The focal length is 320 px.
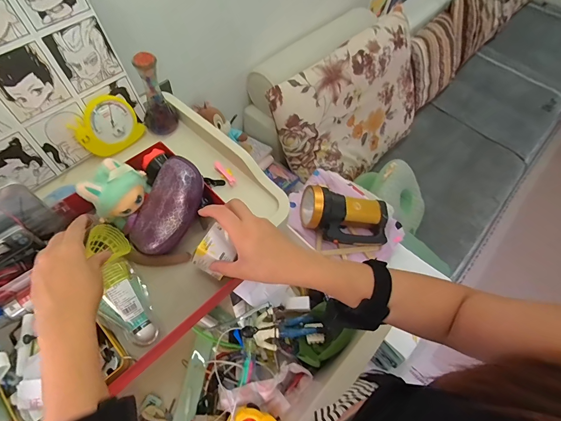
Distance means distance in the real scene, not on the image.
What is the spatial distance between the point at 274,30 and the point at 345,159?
0.56 metres

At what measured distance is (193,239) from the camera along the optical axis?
0.53 m

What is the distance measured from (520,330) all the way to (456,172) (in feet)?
3.78

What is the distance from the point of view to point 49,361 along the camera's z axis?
27.4cm

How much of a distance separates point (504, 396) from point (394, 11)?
1.20m

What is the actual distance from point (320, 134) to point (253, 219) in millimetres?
660

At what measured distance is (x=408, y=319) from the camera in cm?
39.9

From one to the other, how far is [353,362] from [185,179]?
42.4cm

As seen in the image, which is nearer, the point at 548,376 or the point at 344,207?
the point at 548,376

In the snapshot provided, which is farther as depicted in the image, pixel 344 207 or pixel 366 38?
pixel 366 38

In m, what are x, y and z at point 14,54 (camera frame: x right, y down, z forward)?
(-0.392, -0.229, 0.448)

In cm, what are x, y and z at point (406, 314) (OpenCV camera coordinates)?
(15.4, 12.8, 40.0)

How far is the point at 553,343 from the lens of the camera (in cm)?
26.2

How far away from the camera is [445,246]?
3.909 feet

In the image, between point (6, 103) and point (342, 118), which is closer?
point (6, 103)

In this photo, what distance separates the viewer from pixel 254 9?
117.4 cm

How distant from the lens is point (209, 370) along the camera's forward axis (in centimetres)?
58.0

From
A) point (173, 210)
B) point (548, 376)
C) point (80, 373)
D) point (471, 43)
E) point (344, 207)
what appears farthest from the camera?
point (471, 43)

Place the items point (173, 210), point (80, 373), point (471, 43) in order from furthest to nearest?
point (471, 43), point (173, 210), point (80, 373)

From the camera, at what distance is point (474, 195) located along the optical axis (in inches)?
50.19

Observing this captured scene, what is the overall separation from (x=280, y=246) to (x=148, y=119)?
405mm

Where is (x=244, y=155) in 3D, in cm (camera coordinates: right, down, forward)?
(-6.8, -10.1, 58.5)

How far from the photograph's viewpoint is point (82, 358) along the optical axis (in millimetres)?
287
